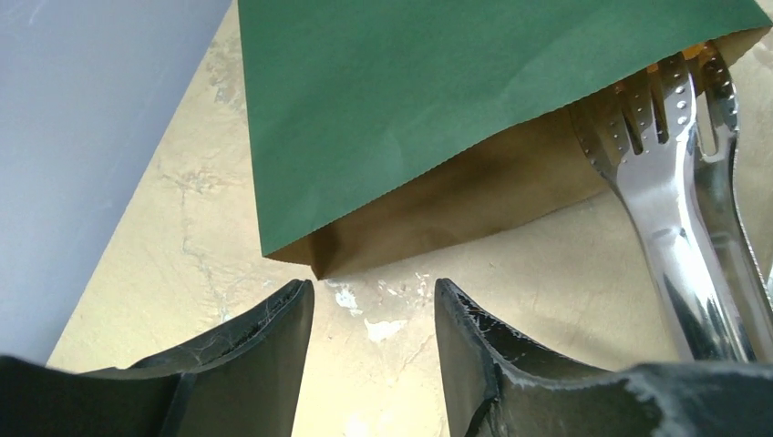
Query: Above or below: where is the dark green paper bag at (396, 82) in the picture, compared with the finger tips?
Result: Above.
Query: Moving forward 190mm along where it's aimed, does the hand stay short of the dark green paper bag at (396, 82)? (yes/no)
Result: No.
